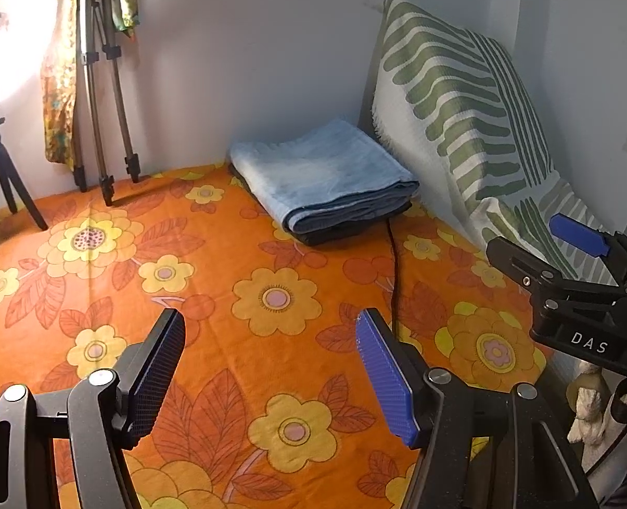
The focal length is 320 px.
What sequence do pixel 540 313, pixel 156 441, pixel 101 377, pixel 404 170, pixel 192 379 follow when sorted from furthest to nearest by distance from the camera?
pixel 404 170 → pixel 192 379 → pixel 156 441 → pixel 540 313 → pixel 101 377

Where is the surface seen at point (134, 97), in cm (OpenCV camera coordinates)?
(-30.5, -27.2, 44.6)

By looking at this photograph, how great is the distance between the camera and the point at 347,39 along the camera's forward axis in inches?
23.56

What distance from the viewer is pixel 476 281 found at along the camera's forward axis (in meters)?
0.46

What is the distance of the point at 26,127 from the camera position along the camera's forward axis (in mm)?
342

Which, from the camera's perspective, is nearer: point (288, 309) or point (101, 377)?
point (101, 377)

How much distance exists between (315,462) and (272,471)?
0.04m

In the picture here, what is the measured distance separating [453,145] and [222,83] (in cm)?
46.6

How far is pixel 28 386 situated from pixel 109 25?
1.651 feet

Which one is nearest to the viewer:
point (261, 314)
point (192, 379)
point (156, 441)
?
point (156, 441)

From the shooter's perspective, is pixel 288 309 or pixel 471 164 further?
pixel 471 164

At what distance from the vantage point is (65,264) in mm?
337

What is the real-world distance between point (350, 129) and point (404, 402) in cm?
59.0

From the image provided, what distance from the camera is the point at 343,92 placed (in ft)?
2.24

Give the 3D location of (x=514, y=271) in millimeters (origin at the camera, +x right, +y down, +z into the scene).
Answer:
(118, 12, 161)

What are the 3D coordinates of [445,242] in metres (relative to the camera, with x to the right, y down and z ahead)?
(0.230, -0.018, 0.525)

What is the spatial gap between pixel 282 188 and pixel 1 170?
1.503 ft

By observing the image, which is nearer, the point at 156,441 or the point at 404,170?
the point at 156,441

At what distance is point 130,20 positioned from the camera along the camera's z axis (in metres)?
0.31

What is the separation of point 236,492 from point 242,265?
0.892ft

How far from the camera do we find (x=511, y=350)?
0.36 meters

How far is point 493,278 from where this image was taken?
1.533 feet

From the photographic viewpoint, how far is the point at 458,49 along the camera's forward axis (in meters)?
0.59
